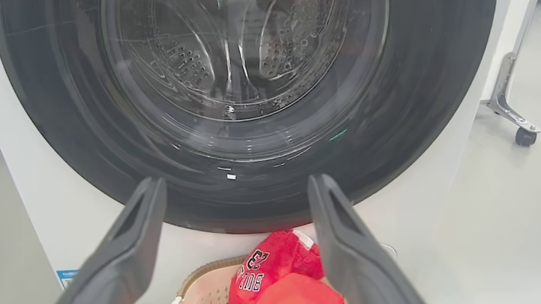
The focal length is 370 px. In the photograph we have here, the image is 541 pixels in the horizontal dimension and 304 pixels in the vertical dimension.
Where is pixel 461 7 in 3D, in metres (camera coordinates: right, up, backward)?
(0.152, 0.116, -0.298)

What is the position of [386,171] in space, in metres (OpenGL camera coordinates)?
(0.109, -0.018, -0.364)

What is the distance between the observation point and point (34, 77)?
28.3 cm

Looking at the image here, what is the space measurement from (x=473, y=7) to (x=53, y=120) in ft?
1.182

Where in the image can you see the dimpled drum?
[230, 61]

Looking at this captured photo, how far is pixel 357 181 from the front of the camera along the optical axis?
373 mm

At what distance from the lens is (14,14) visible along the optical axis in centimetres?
25.3

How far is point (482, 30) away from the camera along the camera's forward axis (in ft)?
0.984

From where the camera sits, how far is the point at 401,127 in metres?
0.352

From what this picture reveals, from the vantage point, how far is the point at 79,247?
0.403 m

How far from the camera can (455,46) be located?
0.313 m

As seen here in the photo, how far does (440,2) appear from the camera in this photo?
303 mm
